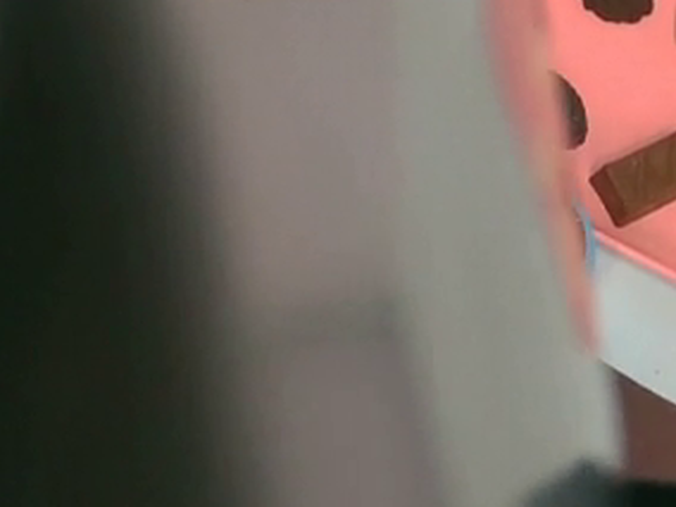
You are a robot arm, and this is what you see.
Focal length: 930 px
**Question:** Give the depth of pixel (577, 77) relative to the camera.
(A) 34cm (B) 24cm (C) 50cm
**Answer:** A

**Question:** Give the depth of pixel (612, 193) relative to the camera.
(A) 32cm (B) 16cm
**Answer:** A

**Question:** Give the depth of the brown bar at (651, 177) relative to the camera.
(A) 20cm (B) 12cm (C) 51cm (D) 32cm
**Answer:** D

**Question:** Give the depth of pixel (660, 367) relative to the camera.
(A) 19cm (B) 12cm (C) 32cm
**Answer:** C

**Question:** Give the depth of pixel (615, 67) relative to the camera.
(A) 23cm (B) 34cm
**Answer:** B

